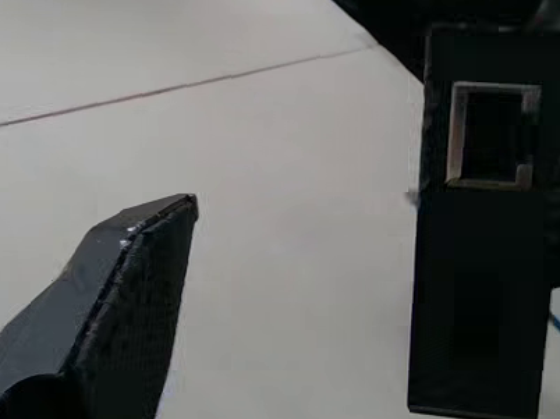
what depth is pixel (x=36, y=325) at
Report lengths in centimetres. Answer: 6.5
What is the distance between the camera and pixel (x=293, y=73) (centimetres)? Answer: 42.6
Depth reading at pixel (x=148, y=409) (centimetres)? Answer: 8.0
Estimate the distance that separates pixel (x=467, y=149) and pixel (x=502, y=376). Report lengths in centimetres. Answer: 3.9
